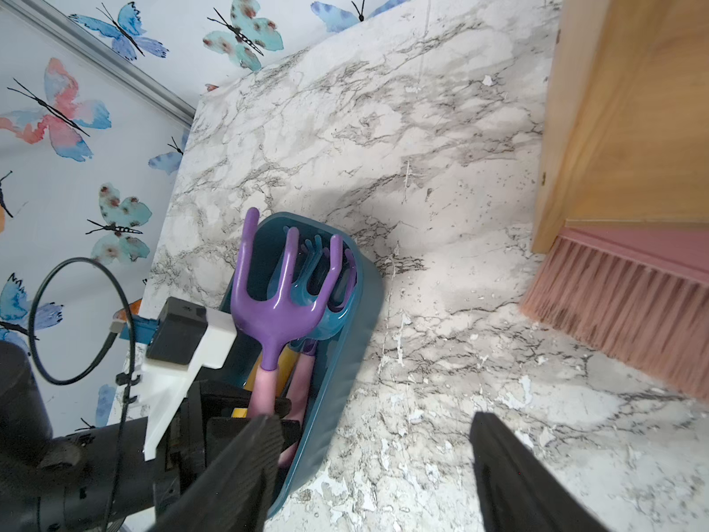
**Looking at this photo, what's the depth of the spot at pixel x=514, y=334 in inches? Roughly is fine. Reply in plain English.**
Roughly 9 in.

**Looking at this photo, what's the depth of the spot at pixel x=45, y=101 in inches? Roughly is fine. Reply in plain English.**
Roughly 21 in.

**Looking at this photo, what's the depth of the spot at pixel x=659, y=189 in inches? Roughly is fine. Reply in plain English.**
Roughly 6 in.

